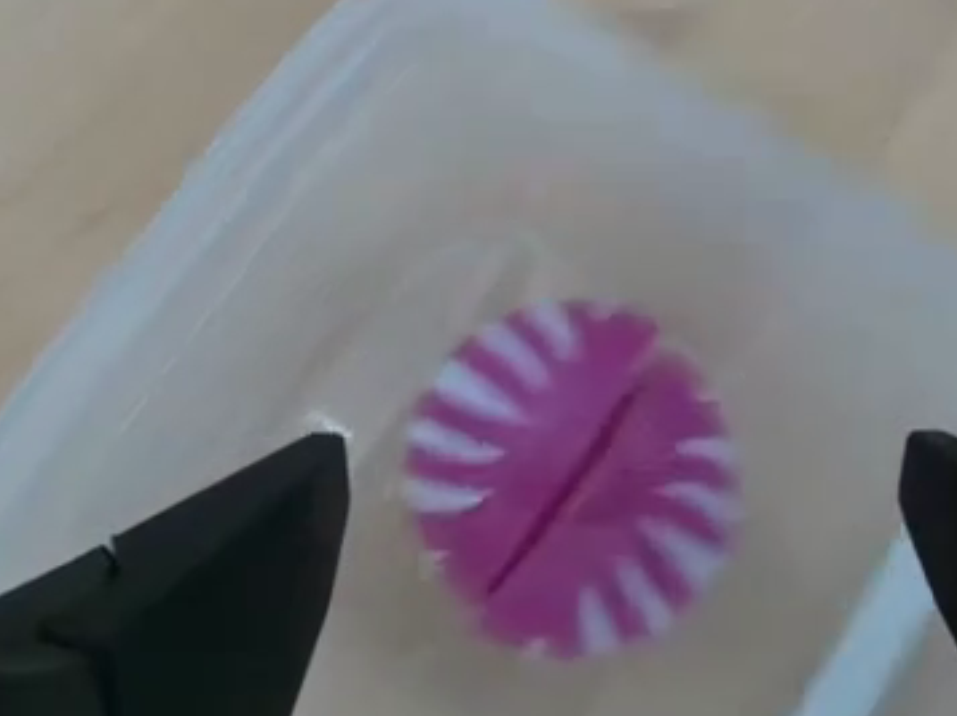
From this photo, how wide is the pink-and-white striped fruit (inches)? Answer in a sentence. -> From the image, the width of the pink-and-white striped fruit is estimated at 2.0 inches.
Camera distance of the pink-and-white striped fruit (inches)? Answer in a sentence. -> The pink-and-white striped fruit has a depth from the camera of 4.9 inches.
